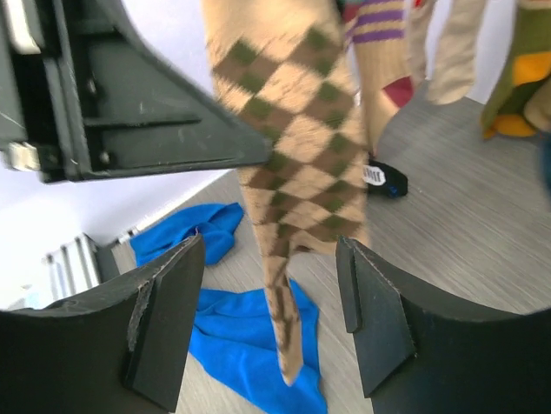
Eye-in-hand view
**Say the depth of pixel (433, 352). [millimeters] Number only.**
63

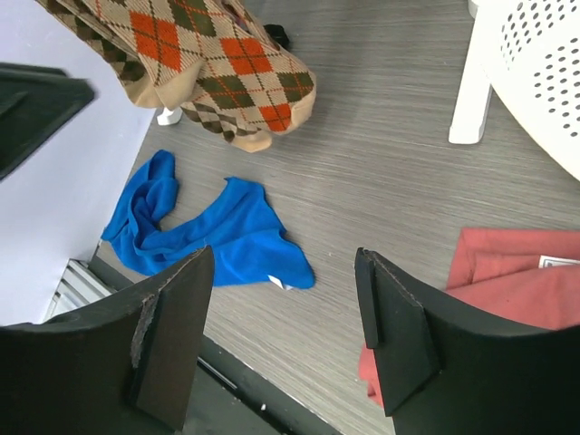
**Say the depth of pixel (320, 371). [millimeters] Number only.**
405

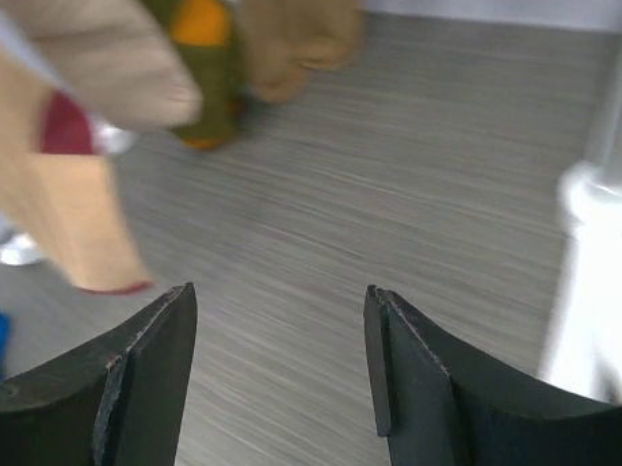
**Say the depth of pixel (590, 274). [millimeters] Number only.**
342

